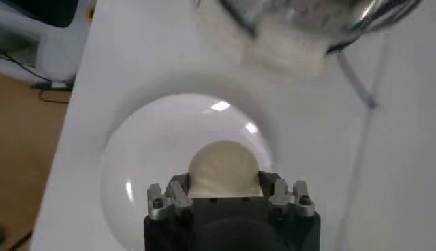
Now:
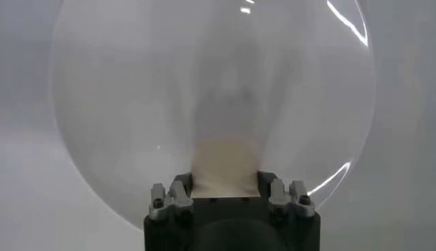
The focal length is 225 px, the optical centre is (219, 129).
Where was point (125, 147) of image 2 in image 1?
[129, 206]
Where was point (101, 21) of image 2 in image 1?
[132, 139]
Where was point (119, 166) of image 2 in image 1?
[124, 217]
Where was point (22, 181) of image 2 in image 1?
[66, 215]
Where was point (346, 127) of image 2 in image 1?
hidden
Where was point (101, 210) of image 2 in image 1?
[106, 239]
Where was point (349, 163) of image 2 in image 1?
hidden
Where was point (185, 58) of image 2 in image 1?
[173, 161]
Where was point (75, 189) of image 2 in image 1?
[94, 225]
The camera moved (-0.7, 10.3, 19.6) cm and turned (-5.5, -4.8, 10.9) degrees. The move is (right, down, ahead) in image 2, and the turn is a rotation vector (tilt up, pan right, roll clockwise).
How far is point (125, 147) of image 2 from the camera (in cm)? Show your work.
Same point in image 1: (129, 206)
Lens distortion: small
Without the rotation = (129, 206) rotated by (5.5, 4.8, -10.9) degrees = (166, 194)
Parallax in y = 194 − 147 = 47 px
Pixels from centre = 194 − 129 = 65 px
Depth = (focal length × move down − pixels from centre × move ahead) ÷ parallax = (225 × 10.3 − 65 × 19.6) ÷ 47 = (2317.5 − 1274) ÷ 47 = 1043.5 ÷ 47 = 22.2 cm
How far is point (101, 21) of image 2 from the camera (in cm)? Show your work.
Same point in image 1: (132, 139)
Lens distortion: small
Without the rotation = (132, 139) rotated by (5.5, 4.8, -10.9) degrees = (154, 132)
Parallax in y = 132 − 21 = 111 px
Pixels from centre = 132 − 129 = 3 px
Depth = (focal length × move down − pixels from centre × move ahead) ÷ parallax = (225 × 10.3 − 3 × 19.6) ÷ 111 = (2317.5 − 58.8) ÷ 111 = 2258.7 ÷ 111 = 20.3 cm
